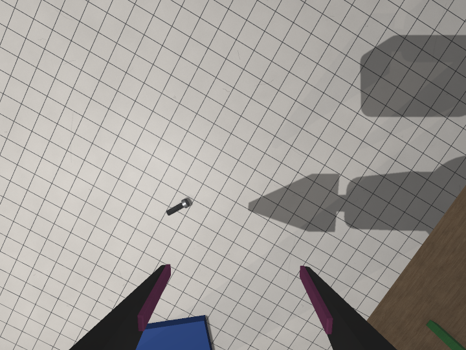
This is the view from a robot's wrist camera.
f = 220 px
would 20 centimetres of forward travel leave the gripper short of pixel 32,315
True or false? False.
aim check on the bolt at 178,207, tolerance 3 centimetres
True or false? False.
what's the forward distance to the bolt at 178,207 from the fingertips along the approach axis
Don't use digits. Ten centimetres.
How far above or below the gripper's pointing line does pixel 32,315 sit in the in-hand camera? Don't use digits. Down twelve centimetres.
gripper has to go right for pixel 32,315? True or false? False.
